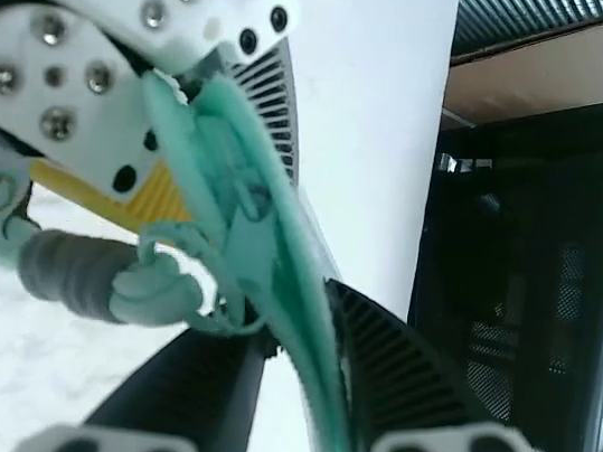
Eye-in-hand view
How far off is the spot at pixel (577, 184) from whoever took this picture (inches)? Answer: Around 23.0 inches.
How far is the spot at pixel (380, 209) from me, looking through this camera (inches)? Answer: It's roughly 19.5 inches from the lens.
Which is nearest the camera out of the spot at pixel (371, 167) and the spot at pixel (516, 412)? Answer: Looks like the spot at pixel (371, 167).
Range to the spot at pixel (329, 198) (inches)? Answer: Around 17.3 inches.
Give the range difference of the spot at pixel (484, 322) relative to the spot at pixel (552, 442). Answer in inches. Answer: Something like 5.0 inches.
In three-dimensional space, how far apart are the spot at pixel (552, 442) and the spot at pixel (577, 184) (inches)? Answer: It comes to 11.5 inches.
Kindly provide the distance between the spot at pixel (380, 209) and the spot at pixel (484, 322). Answer in inches. Answer: I get 9.6 inches.
What's the straight distance from the spot at pixel (371, 167) over to the spot at pixel (329, 198) (inches)? Answer: About 2.6 inches.
